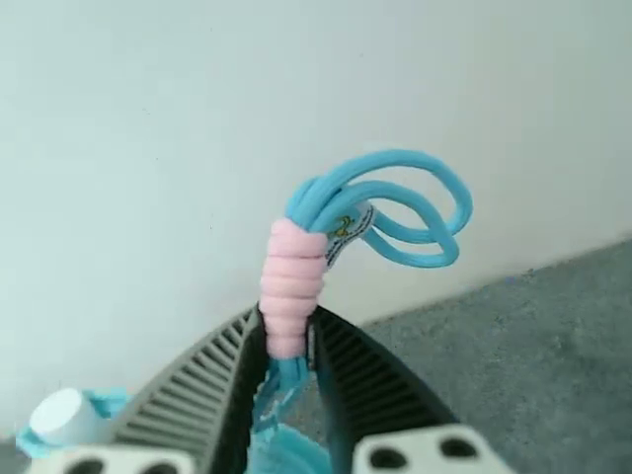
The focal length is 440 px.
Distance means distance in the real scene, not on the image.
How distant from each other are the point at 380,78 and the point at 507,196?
19.9 centimetres

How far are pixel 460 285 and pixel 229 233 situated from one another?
27.0cm

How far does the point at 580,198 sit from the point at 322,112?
31.8 cm

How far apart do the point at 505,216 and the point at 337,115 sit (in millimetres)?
231

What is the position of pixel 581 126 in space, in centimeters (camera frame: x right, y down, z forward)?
(25.5, -10.7, 42.7)

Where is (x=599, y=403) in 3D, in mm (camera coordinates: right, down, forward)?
(247, 142, 385)

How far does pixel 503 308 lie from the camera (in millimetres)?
477

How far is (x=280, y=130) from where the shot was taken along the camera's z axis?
0.356 metres

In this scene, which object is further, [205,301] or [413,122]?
[205,301]

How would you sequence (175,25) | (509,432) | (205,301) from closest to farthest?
(175,25), (509,432), (205,301)

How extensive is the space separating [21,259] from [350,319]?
0.320m

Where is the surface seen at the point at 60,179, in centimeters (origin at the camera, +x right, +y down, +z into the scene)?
(-19.1, -4.5, 33.8)

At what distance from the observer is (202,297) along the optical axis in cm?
44.0

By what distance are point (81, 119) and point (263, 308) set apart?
0.265 m

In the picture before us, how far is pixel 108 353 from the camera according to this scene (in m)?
0.453

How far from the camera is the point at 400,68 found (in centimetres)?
35.1

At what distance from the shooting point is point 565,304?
0.469 metres

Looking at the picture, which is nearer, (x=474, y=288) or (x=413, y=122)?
(x=413, y=122)

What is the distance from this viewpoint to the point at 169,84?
0.317 m

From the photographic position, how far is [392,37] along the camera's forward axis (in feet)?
1.100

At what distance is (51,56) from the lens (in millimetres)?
290

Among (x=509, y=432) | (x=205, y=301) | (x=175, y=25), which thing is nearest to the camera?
(x=175, y=25)

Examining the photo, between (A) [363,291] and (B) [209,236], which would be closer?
(B) [209,236]
